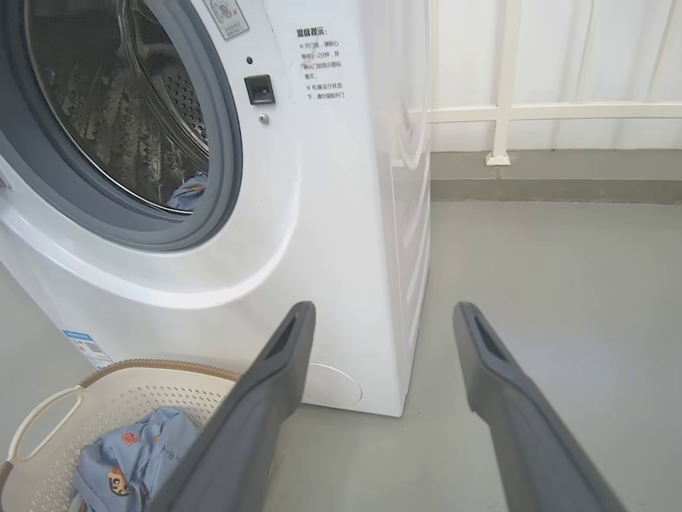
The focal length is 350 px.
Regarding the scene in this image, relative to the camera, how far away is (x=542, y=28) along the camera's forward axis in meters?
0.766

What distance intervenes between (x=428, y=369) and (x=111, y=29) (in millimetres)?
734

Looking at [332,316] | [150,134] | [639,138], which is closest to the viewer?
[332,316]

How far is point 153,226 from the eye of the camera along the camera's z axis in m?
0.420

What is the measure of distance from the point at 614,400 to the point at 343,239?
0.452 meters

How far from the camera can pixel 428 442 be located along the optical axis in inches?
17.77

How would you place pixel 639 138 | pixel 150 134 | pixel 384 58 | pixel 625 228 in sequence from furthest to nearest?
pixel 639 138 > pixel 625 228 > pixel 150 134 > pixel 384 58

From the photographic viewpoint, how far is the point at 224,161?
317 mm

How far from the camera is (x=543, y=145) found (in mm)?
959

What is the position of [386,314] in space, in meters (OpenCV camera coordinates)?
(0.046, 0.059, 0.351)

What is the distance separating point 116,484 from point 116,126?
51.8 centimetres

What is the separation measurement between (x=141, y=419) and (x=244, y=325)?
243mm

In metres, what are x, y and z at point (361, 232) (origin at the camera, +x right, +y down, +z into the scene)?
(0.018, -0.020, 0.299)

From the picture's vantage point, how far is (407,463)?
0.436 meters

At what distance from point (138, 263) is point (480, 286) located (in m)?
0.566

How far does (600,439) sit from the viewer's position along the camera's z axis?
0.408 meters

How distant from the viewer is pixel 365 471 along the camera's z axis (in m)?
0.438

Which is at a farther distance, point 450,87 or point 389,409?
point 450,87

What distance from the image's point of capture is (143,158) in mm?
615

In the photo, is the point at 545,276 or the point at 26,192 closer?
the point at 26,192

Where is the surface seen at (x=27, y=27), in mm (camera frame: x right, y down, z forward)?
(-337, -245, 379)

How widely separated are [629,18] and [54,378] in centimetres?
139.8

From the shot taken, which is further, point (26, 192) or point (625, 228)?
point (625, 228)
